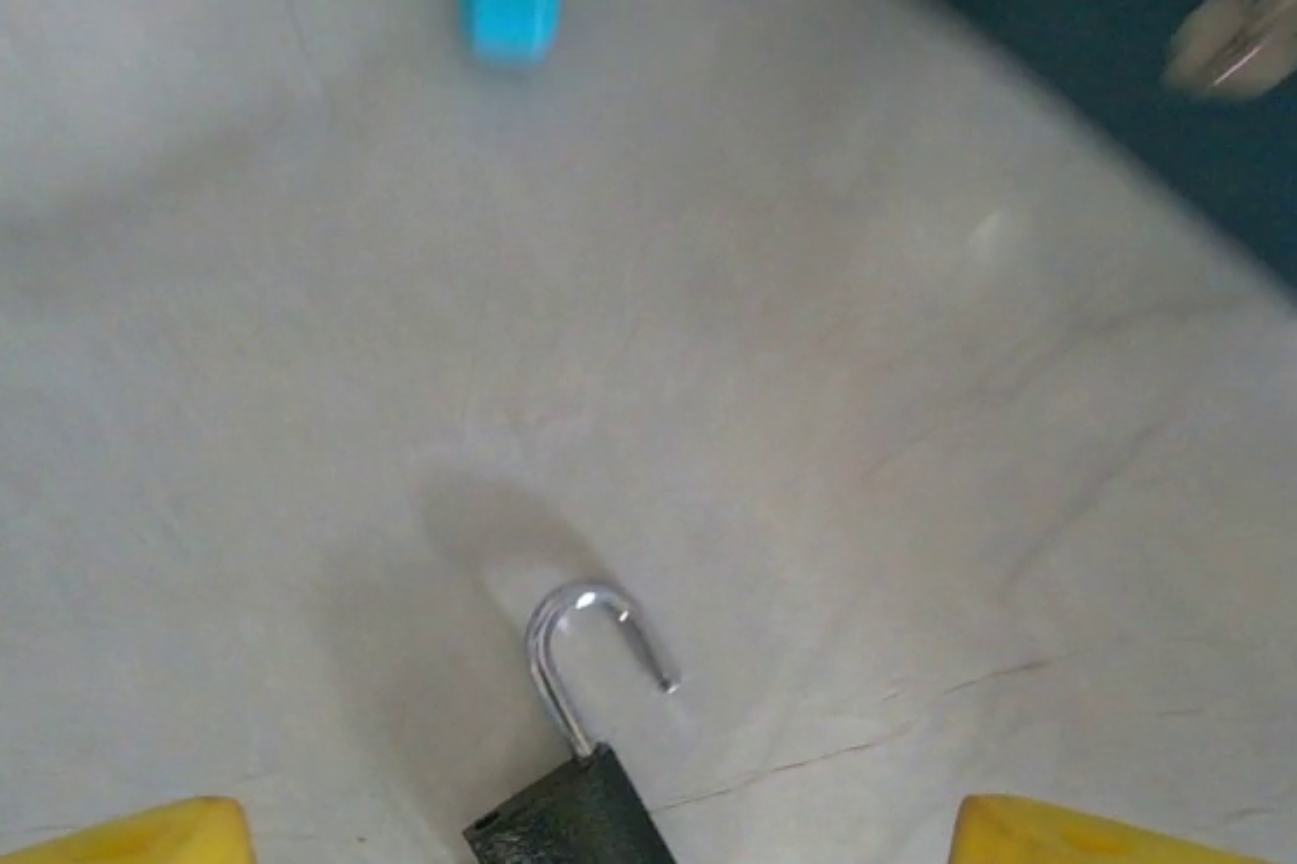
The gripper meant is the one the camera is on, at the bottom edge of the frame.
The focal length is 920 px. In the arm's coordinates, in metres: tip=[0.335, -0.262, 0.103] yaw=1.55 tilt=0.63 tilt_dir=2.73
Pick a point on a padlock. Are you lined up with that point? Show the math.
Padlock: pixel (572, 855)
Going straight down, the gripper lands at: (474, 740)
Gap right in the picture ~ 0.016 m
Gap up in the picture ~ -0.020 m
Picture right, in the arm's axes = (cos(yaw), sin(yaw)) = (cos(1.55), sin(1.55)) = (0.021, 1.000)
Picture up, in the arm's axes = (-sin(yaw), cos(yaw)) = (-1.000, 0.021)
Move = gap right * picture right + gap up * picture up = 0.016 * (0.021, 1.000) + (-0.020) * (-1.000, 0.021) = (0.020, 0.016) m
New position = tip + move = (0.335, -0.262) + (0.020, 0.016) = (0.355, -0.246) m
Length of the move = sqrt(0.020**2 + 0.016**2) = 0.026 m
Lined up (within 0.02 m)? 0.026 >= 0.02, so no
